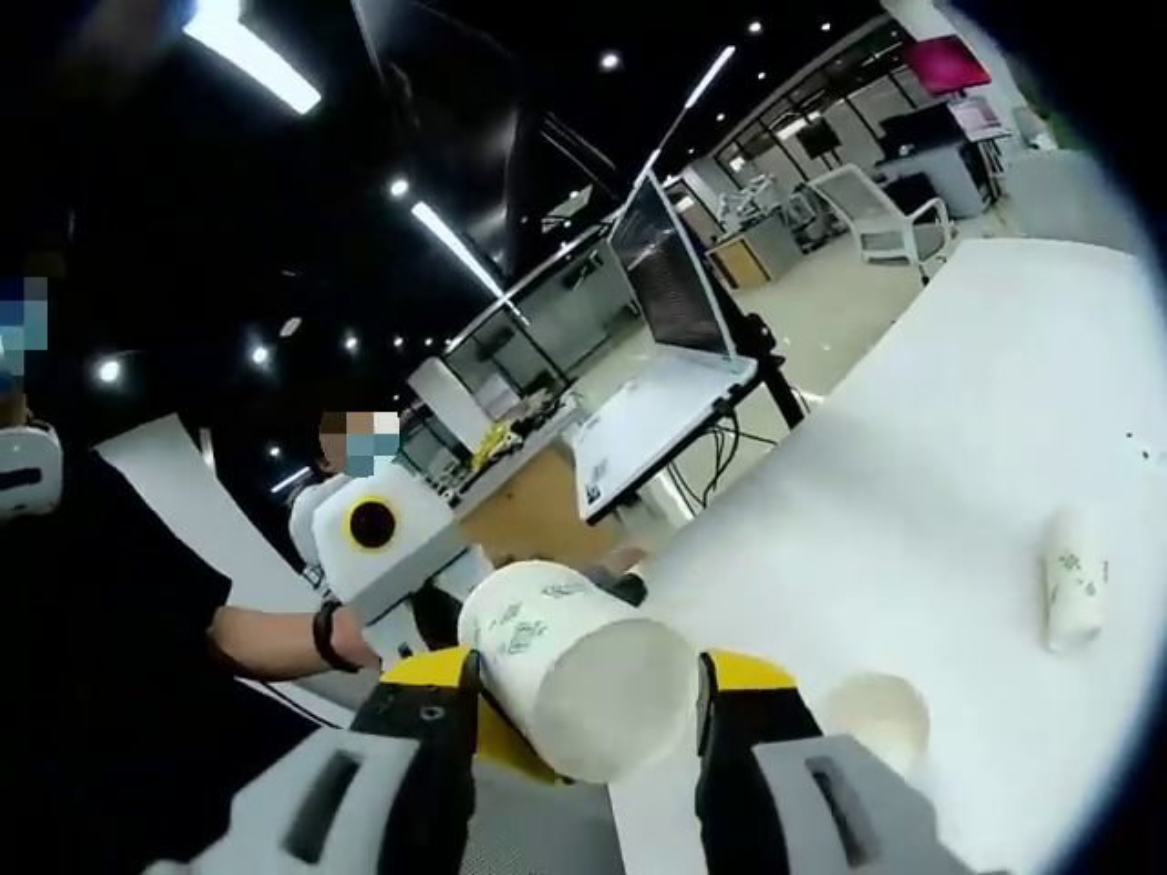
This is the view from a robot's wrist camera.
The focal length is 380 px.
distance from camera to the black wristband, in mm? About 226 millimetres.
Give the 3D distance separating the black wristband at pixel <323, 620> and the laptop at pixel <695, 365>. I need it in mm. About 526 millimetres.
